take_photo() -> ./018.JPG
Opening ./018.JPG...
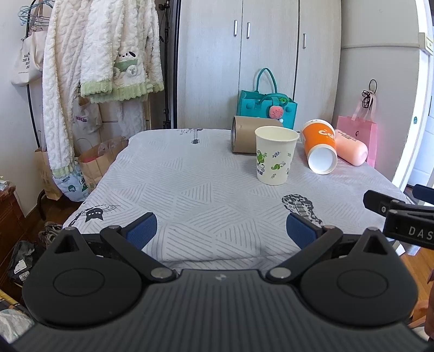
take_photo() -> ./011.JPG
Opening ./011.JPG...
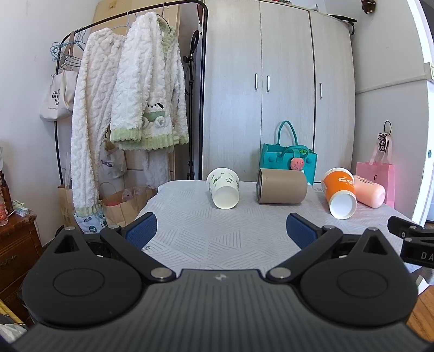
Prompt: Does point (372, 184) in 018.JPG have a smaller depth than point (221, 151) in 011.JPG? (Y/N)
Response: Y

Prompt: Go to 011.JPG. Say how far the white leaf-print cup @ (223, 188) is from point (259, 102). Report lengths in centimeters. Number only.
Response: 82.9

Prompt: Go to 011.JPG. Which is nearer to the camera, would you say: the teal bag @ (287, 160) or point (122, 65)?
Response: point (122, 65)

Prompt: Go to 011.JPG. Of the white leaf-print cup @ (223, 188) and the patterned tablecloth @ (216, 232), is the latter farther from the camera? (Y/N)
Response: N

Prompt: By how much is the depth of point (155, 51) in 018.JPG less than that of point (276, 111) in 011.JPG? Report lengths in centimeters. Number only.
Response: 24.6

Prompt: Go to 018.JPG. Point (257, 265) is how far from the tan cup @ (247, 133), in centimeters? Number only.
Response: 25.2

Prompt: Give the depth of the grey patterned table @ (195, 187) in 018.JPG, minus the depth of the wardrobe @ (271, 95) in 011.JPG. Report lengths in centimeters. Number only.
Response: -77.4

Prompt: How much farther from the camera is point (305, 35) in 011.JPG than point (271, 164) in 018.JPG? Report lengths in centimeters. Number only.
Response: 69.7

